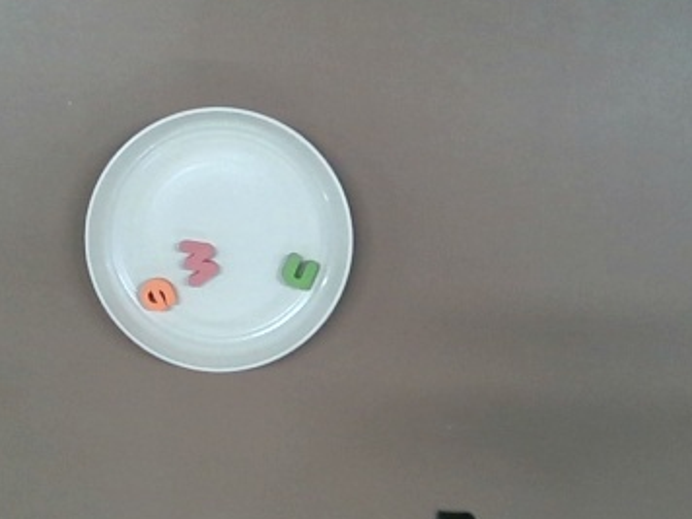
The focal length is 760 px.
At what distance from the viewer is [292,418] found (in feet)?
1.992

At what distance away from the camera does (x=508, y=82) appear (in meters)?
0.579

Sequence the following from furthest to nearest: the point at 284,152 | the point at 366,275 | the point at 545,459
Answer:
the point at 545,459, the point at 366,275, the point at 284,152

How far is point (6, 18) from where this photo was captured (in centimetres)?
53.1

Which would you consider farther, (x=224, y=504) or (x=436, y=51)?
(x=224, y=504)

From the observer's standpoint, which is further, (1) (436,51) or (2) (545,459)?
(2) (545,459)

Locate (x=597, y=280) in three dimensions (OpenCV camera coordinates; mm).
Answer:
(196, 17, 613)

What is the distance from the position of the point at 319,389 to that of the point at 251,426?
6.3 centimetres

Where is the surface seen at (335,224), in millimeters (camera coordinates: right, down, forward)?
(-9, -26, 568)

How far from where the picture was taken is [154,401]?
0.594 metres

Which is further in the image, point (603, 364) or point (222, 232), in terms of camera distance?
point (603, 364)

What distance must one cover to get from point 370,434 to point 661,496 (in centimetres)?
25.0

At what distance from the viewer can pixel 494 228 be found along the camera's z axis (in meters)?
0.597

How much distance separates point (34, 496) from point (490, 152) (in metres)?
0.460

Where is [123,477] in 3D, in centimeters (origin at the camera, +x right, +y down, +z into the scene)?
(-18.3, 17.9, 60.2)

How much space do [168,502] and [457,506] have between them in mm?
239

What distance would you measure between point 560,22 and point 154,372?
41.0cm

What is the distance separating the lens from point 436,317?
23.80 inches

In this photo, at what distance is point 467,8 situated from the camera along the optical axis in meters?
0.566

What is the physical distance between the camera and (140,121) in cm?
55.5

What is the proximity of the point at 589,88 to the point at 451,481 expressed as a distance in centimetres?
32.9

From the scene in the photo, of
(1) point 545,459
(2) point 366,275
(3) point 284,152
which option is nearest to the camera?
(3) point 284,152

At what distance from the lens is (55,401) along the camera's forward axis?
58.6 centimetres
